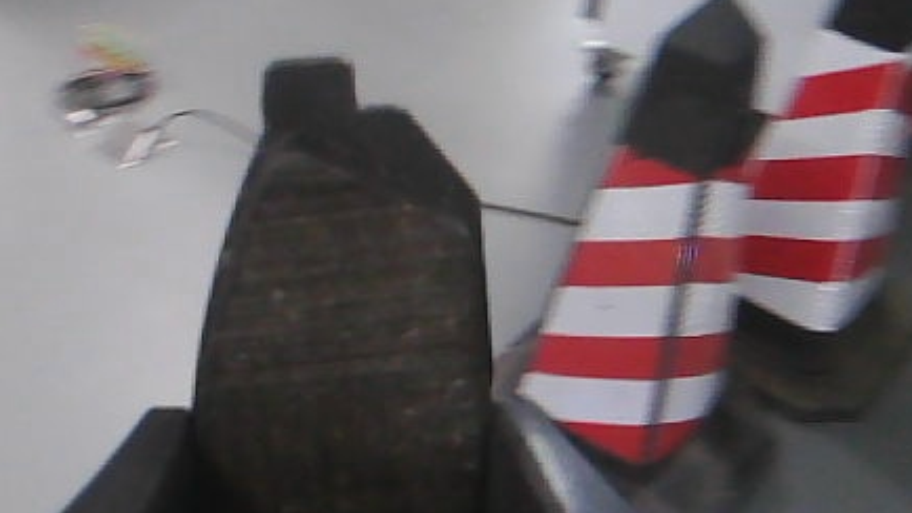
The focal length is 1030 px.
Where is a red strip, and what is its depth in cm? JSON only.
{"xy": [562, 354], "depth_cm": 132.9}
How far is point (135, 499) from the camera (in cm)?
10.1
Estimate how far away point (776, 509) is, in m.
1.38
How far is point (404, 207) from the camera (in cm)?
12.4
